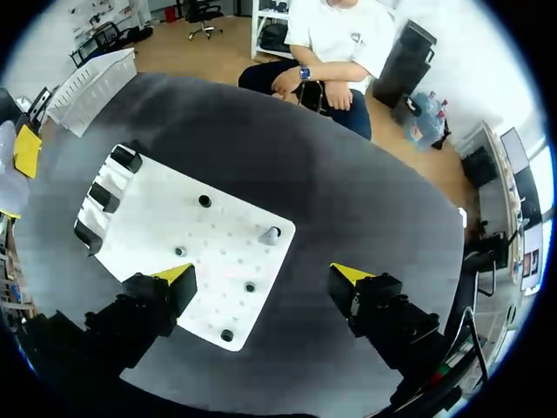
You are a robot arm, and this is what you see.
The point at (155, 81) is 0 cm above the table.
